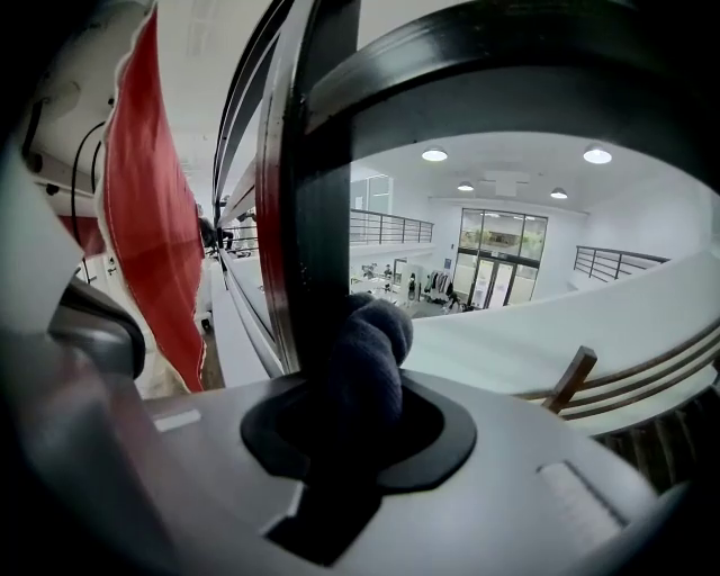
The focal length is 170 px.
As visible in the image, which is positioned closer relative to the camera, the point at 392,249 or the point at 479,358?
the point at 479,358

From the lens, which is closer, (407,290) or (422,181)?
(422,181)

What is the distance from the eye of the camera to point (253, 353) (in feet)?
1.957

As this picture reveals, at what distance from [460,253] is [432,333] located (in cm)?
644.2

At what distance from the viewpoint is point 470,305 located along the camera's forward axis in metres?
6.896

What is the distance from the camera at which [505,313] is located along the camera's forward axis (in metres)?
1.169

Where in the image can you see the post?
[320,224]

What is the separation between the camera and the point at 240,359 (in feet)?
1.824

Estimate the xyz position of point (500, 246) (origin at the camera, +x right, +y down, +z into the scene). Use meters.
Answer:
(5.365, -1.496, 5.636)

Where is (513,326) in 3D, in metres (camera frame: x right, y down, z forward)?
(1.235, 0.350, 1.127)

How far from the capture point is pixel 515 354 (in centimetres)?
112.0

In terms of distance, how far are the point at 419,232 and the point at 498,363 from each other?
19.226 ft

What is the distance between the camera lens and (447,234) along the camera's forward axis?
6.827 metres

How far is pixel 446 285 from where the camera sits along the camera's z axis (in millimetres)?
7059

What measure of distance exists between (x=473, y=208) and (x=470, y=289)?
11.327ft

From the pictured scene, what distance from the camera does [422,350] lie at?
180.4 cm

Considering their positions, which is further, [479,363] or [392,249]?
[392,249]

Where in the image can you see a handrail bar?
[507, 80]

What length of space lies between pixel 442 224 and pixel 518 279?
3864 mm

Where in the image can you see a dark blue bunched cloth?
(370,336)
